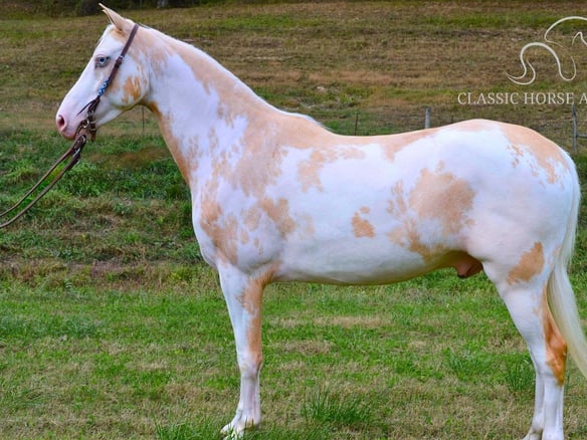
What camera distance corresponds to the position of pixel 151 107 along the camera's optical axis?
484 centimetres

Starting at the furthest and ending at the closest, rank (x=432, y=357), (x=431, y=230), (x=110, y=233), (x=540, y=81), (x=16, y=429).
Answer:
(x=540, y=81) > (x=110, y=233) > (x=432, y=357) > (x=16, y=429) > (x=431, y=230)

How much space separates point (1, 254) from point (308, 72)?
11.3 meters

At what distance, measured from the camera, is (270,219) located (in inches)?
176

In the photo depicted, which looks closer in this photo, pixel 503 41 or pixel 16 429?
pixel 16 429

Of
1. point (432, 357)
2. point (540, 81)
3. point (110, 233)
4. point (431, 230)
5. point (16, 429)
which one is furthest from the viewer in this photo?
point (540, 81)

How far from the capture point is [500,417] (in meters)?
5.14

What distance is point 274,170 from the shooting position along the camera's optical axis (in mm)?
4514

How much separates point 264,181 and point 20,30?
20.1 m

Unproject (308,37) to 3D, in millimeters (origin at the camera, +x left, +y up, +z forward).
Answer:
(-403, 5026, 21772)

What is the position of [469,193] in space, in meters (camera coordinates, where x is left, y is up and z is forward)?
(-0.93, 0.14, 4.12)

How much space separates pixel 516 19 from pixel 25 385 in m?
16.7

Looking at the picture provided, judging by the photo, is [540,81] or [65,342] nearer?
[65,342]

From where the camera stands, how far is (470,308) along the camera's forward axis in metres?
8.62

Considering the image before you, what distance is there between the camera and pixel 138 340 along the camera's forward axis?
7279mm

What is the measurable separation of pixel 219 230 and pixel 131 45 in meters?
1.18

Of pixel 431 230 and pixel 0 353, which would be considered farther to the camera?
pixel 0 353

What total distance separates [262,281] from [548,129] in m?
13.3

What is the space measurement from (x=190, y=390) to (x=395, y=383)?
1.54m

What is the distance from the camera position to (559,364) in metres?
4.22

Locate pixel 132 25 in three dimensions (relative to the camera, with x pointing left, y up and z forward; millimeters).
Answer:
(940, 1133, 4620)

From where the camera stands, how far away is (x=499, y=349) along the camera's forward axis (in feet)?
22.9

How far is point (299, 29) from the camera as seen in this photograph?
21.9m
